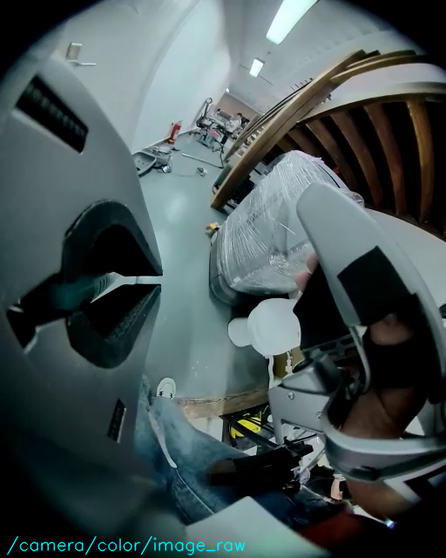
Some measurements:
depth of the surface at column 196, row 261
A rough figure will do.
1184 millimeters.
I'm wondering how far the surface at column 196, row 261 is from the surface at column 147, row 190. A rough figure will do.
1019 millimeters.
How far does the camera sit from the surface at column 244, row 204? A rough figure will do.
921 millimeters.
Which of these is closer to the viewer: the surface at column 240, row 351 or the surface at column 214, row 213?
The surface at column 240, row 351.
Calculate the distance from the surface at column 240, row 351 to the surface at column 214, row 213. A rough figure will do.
1584 millimeters.
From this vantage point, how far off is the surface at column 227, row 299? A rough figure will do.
1043 millimeters.
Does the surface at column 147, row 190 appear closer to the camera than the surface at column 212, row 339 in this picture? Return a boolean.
False
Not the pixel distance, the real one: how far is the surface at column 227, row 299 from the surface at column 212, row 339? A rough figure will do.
341 millimeters.
